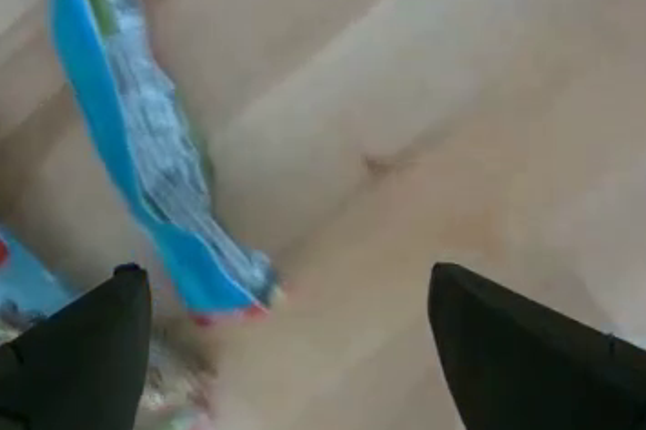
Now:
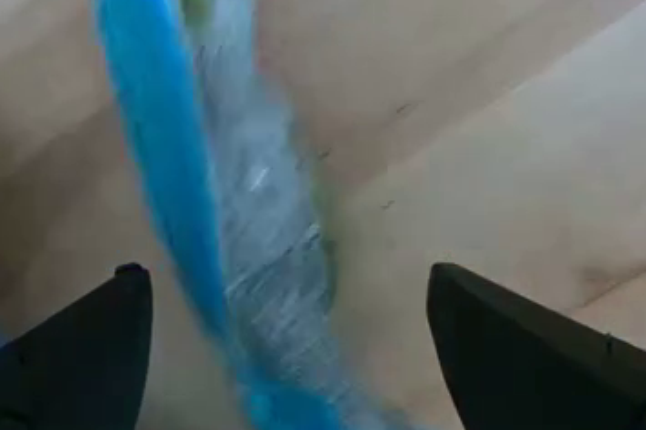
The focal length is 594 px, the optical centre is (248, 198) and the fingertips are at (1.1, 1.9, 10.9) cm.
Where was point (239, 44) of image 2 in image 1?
[135, 46]
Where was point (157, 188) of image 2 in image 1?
[98, 132]
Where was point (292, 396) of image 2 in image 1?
[186, 245]
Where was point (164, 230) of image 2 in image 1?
[104, 157]
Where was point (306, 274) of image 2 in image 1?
[190, 176]
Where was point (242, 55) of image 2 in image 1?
[138, 53]
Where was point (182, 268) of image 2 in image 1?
[115, 177]
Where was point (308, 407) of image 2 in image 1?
[200, 254]
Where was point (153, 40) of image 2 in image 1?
[87, 47]
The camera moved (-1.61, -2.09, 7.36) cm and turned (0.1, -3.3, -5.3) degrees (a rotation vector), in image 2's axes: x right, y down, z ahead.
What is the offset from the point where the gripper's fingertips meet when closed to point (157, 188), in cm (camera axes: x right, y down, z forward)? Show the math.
Match in image 1: (98, 132)
Lens distortion: small
With the camera's turn undone = (98, 132) rotated by (-0.1, 3.3, 5.3) degrees = (140, 122)
Disparity in y = 122 - 188 = -66 px
Pixels from centre = 122 - 198 = -76 px
Depth = (focal length · move down - pixels from centre · move ahead) / disparity = (594 · (-2.09) - (-76) · 7.36) / (-66) = (-1241.46 - (-559.36)) / (-66) = -682.1 / (-66) = 10.3 cm
Right of the camera = (x - centre x) · depth / focal length = (157 - 248) · 10.3 / 594 = -1.6 cm
Down from the camera = (y - centre y) · depth / focal length = (188 - 198) · 10.3 / 594 = -0.2 cm
Offset = (right, down, depth) - fingertips = (-1.6, -0.2, 10.3) - (1.1, 1.9, 10.9) = (-2.7, -2.1, -0.6) cm
If I closed now, would that point be between the fingertips? no
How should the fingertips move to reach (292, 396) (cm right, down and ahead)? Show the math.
Match in image 1: (186, 245)
Lens distortion: small
With the camera's turn undone = (186, 245) rotated by (-0.1, 3.3, 5.3) degrees = (216, 242)
Disparity in y = 242 - 396 = -154 px
Pixels from centre = 242 - 198 = 44 px
Depth = (focal length · move down - pixels from centre · move ahead) / disparity = (594 · (-2.09) - 44 · 7.36) / (-154) = (-1241.46 - 323.84) / (-154) = -1565.3 / (-154) = 10.2 cm
Right of the camera = (x - centre x) · depth / focal length = (292 - 248) · 10.2 / 594 = 0.8 cm
Down from the camera = (y - centre y) · depth / focal length = (396 - 198) · 10.2 / 594 = 3.4 cm
Offset = (right, down, depth) - fingertips = (0.8, 3.4, 10.2) - (1.1, 1.9, 10.9) = (-0.3, 1.5, -0.7) cm
If I closed now, would that point be between the fingertips? maybe
